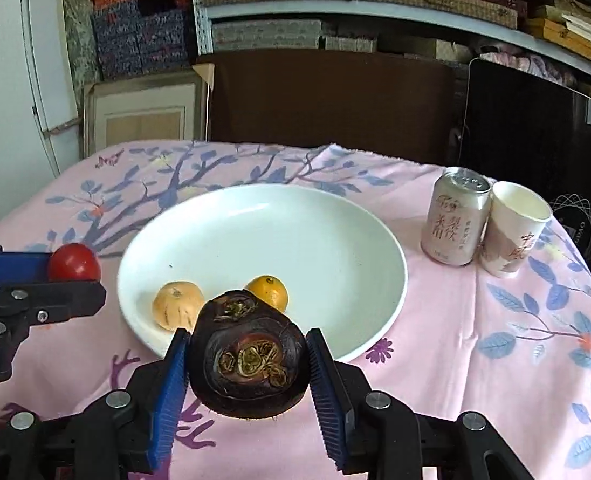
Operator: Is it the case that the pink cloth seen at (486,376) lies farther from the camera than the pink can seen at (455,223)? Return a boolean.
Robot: false
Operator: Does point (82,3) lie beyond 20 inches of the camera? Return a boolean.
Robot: true
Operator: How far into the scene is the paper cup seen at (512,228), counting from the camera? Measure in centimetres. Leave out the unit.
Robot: 27.5
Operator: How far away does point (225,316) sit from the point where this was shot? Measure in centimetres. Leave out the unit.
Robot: 10.9
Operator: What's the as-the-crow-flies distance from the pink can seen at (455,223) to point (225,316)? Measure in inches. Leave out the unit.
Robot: 10.6
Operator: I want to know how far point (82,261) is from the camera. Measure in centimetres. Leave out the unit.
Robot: 13.1
